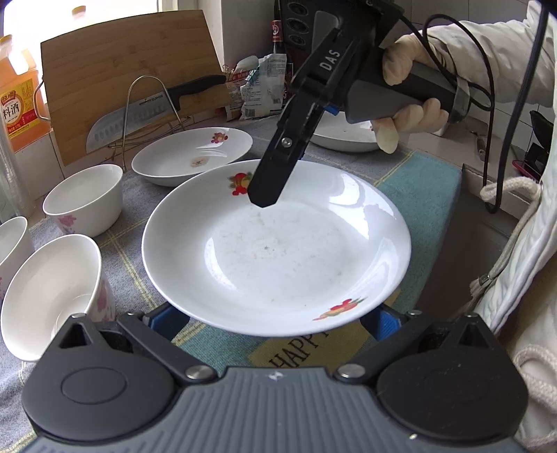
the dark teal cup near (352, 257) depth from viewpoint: not visible
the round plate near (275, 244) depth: 18.4 cm
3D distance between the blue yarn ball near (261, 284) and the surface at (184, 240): not in frame
